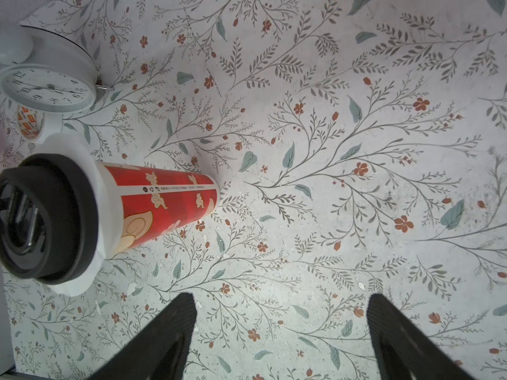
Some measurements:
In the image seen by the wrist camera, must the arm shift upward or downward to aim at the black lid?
up
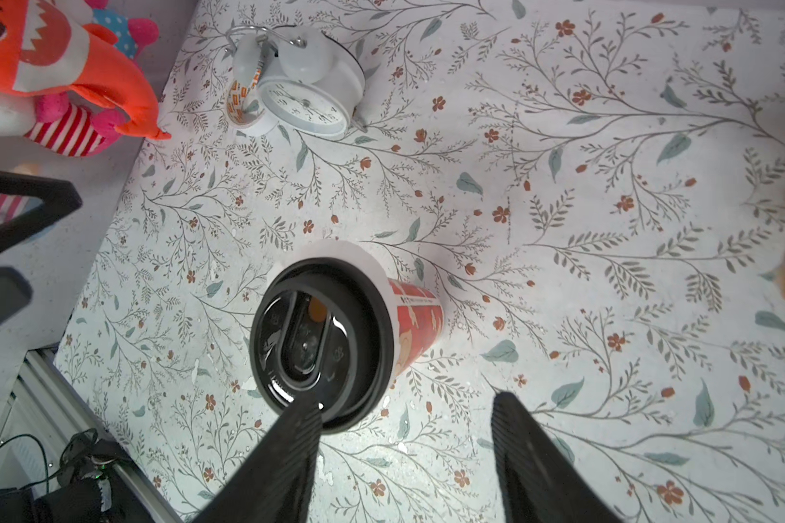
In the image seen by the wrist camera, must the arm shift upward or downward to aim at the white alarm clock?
up
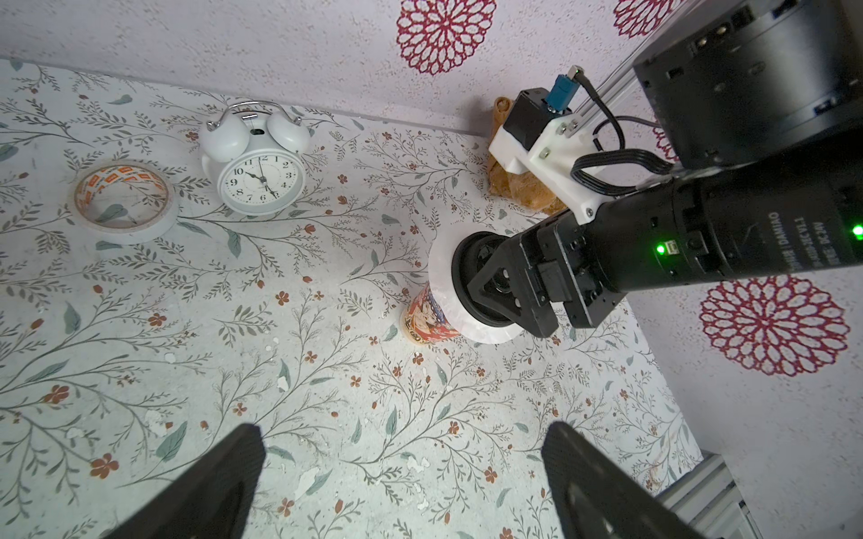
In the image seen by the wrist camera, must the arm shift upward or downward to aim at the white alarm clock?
up
